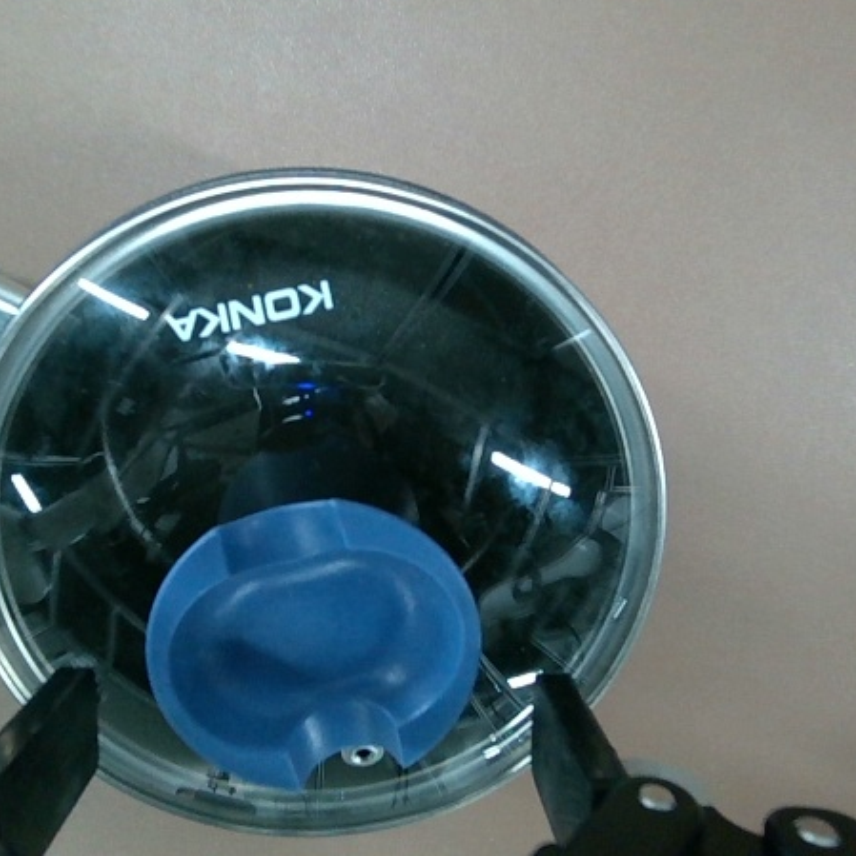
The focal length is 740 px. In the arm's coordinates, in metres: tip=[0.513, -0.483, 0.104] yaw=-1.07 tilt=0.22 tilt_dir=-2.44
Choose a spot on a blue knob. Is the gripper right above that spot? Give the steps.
Blue knob: at (313, 631)
Going straight down, the gripper lands at: (317, 686)
Offset right in the picture: about 0.000 m
Offset up in the picture: about 0.027 m
Picture right, in the arm's axes = (cos(yaw), sin(yaw)) = (cos(-1.07), sin(-1.07)) = (0.480, -0.877)
Picture up, in the arm's axes = (-sin(yaw), cos(yaw)) = (0.877, 0.480)
Move = offset right * picture right + offset up * picture up = 0.000 * (0.480, -0.877) + 0.027 * (0.877, 0.480) = (0.024, 0.013) m
New position = tip + move = (0.513, -0.483) + (0.024, 0.013) = (0.537, -0.470) m
Length of the move = sqrt(0.024^2 + 0.013^2) = 0.027 m
Lined up (within 0.02 m)? 0.027 >= 0.02, so no
